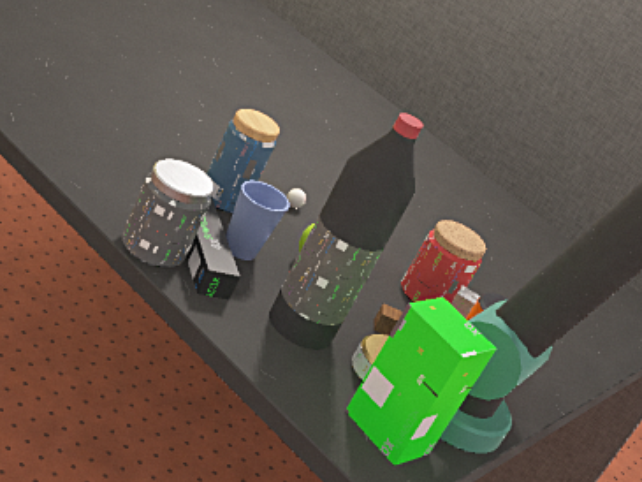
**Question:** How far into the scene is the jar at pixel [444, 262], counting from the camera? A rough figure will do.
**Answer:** around 154 centimetres

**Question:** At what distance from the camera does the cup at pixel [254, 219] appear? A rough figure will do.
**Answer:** around 145 centimetres

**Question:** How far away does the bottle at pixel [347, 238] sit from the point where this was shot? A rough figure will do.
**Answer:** around 130 centimetres

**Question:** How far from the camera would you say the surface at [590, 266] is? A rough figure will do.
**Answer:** around 122 centimetres

